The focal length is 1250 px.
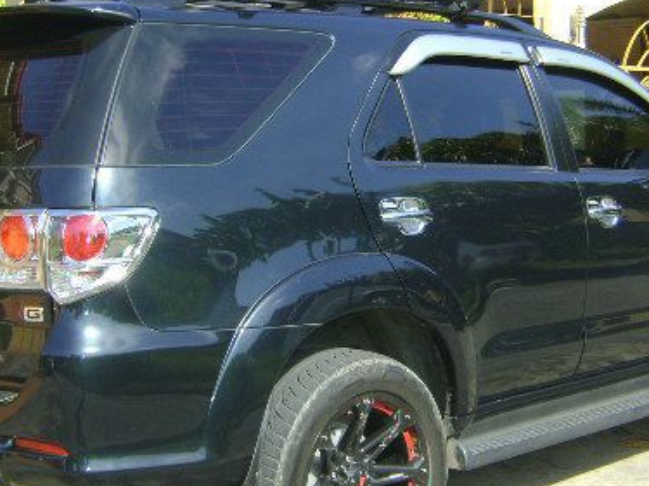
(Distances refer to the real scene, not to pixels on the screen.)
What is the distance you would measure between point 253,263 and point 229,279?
0.10m

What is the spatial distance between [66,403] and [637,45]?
14849mm

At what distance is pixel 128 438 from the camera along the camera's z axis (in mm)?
3444

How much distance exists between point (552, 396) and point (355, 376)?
1266mm

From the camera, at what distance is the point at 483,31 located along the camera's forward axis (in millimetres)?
4793

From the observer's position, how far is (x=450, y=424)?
14.5 feet

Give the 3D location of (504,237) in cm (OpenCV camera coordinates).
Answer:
(65, -2, 448)

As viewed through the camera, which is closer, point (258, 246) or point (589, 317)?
point (258, 246)

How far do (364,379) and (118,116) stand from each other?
1.10 meters

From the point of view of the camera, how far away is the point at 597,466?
5689mm

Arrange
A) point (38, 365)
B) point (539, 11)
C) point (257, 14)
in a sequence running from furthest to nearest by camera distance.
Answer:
point (539, 11)
point (257, 14)
point (38, 365)

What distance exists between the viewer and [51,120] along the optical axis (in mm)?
3629

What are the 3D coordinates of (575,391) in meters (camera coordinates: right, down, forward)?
(0.99, 0.59, 4.92)

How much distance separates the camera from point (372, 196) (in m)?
4.06

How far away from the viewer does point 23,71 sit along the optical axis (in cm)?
382

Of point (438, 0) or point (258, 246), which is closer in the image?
point (258, 246)

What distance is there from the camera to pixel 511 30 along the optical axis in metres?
5.13

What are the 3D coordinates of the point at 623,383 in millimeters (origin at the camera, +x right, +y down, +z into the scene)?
(1247, 584, 5179)

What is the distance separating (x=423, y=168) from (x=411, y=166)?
54 mm

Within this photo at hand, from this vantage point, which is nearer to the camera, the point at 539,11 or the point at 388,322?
the point at 388,322

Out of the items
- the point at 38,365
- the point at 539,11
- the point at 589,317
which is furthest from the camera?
the point at 539,11

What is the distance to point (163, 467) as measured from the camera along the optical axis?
3490 millimetres

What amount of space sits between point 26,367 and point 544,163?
2.27 meters
